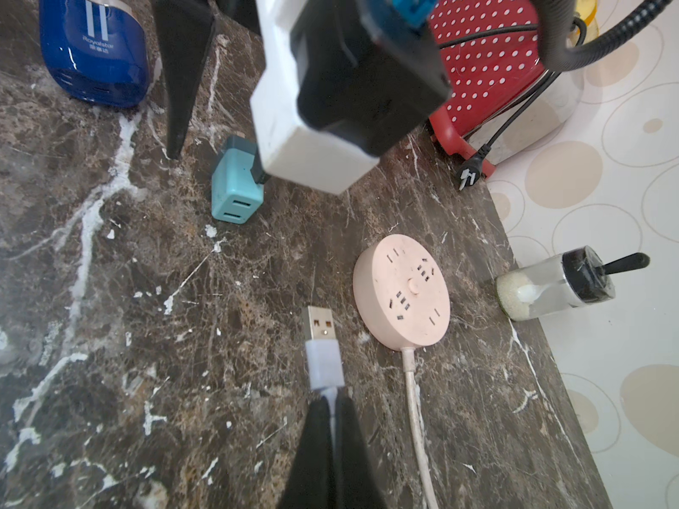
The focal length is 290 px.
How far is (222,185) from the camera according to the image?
7.50 inches

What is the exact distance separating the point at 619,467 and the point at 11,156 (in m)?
0.709

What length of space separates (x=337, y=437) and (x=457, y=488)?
0.807 feet

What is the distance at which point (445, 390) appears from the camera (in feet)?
0.929

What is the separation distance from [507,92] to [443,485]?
0.435 metres

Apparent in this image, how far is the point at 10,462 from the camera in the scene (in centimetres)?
11.8

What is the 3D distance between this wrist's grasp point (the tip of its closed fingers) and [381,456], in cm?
15.8

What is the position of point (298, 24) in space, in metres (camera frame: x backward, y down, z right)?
(-0.069, -0.053, -0.010)

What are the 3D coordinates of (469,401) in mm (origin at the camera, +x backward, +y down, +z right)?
(-297, 141, 133)

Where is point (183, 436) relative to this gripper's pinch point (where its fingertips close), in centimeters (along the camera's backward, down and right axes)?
(-5.9, 4.3, -8.4)

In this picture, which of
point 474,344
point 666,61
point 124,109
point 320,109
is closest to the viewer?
point 320,109

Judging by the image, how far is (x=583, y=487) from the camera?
358 millimetres

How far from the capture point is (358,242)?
11.36 inches

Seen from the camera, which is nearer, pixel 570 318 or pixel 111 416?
pixel 111 416

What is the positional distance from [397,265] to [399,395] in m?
0.106

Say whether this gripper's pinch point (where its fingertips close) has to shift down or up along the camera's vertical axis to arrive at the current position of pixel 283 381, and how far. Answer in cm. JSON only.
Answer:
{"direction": "down", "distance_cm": 3.2}

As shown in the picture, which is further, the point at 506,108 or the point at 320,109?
the point at 506,108

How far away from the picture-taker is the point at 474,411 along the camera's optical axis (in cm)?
29.5

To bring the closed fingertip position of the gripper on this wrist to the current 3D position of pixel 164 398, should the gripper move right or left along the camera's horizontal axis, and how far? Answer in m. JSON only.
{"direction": "left", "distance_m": 0.096}

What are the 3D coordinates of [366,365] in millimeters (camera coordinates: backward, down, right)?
(-241, 87, 23)

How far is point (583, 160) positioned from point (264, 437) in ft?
1.898

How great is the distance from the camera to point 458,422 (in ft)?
0.910

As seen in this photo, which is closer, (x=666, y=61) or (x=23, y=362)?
(x=23, y=362)

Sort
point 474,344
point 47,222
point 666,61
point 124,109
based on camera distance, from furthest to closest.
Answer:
point 666,61 → point 474,344 → point 124,109 → point 47,222

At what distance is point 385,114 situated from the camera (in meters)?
0.068

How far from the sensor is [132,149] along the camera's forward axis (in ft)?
0.636

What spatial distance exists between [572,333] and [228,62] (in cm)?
58.8
